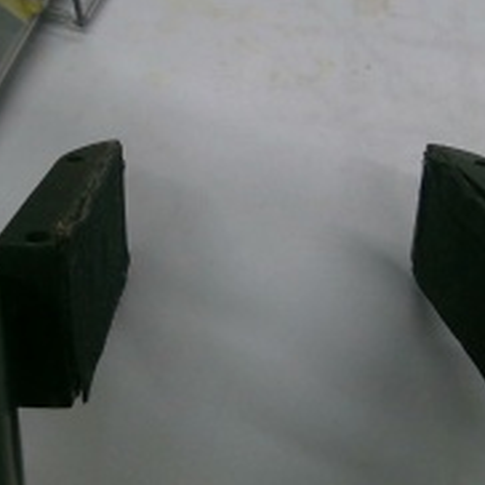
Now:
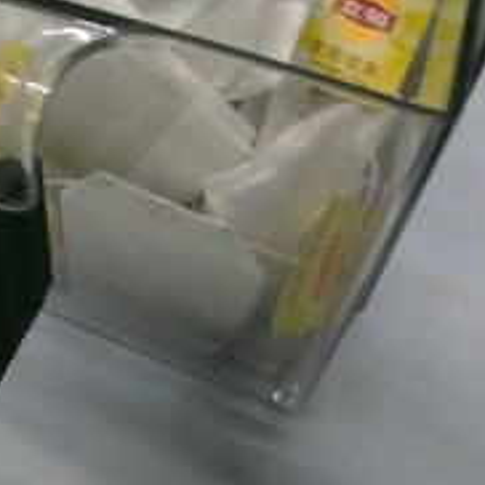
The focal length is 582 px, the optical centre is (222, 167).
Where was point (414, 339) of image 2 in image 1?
[149, 54]
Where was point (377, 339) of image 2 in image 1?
[105, 57]
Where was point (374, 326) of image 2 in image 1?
[105, 45]
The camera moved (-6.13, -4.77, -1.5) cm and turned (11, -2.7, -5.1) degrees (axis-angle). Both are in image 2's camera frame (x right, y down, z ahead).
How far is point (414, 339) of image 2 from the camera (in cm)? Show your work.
Same point in image 1: (149, 54)
Lens distortion: small
With the camera's turn undone = (149, 54) rotated by (-11, 2.7, 5.1) degrees = (183, 163)
Parallax in x = 183 - 414 = -231 px
Pixels from centre = 183 - 222 = -39 px
Depth = (focal length · move right - pixels from centre · move ahead) / parallax = (582 · (-6.13) - (-39) · (-1.5)) / (-231) = (-3567.66 - 58.5) / (-231) = -3626.16 / (-231) = 15.7 cm
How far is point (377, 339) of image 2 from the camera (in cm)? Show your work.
Same point in image 1: (105, 57)
Lens distortion: small
With the camera's turn undone = (105, 57) rotated by (-11, 2.7, 5.1) degrees = (140, 162)
Parallax in x = 140 - 377 = -237 px
Pixels from centre = 140 - 222 = -82 px
Depth = (focal length · move right - pixels from centre · move ahead) / parallax = (582 · (-6.13) - (-82) · (-1.5)) / (-237) = (-3567.66 - 123) / (-237) = -3690.66 / (-237) = 15.6 cm
